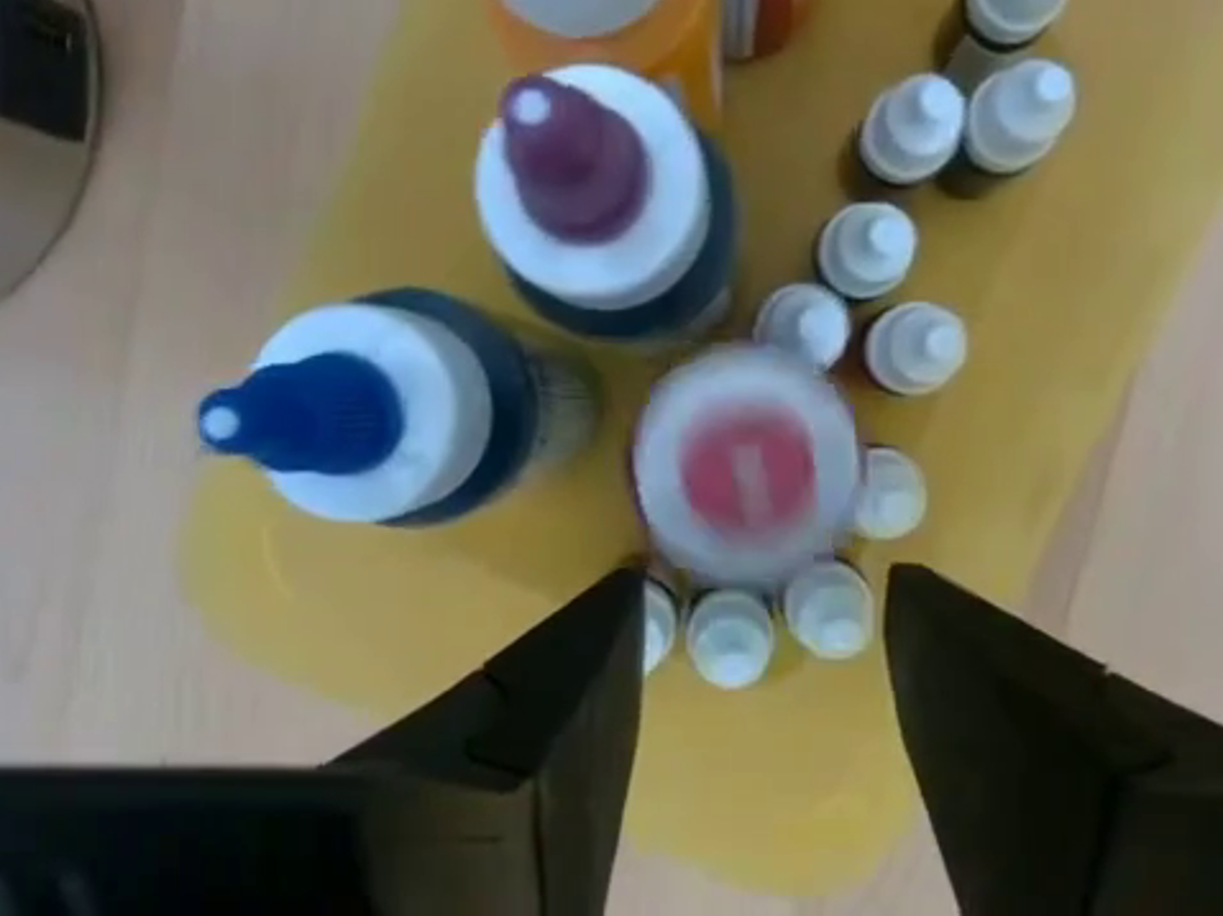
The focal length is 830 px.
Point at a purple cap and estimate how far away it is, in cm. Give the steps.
Position in the image: (574, 147)
Edges: (565, 84), (589, 241)
Span in the image = sqrt((589 - 565)^2 + (241 - 84)^2) = 159 px
Actual span: about 1.8 cm
Distance = focal length * actual span / span in the image = 830 * 1.8 / 159 = 9.4 cm
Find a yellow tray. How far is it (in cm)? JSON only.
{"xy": [369, 610], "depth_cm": 21.1}
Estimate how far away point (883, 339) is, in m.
0.16
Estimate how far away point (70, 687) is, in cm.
21.4
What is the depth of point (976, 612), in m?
0.09
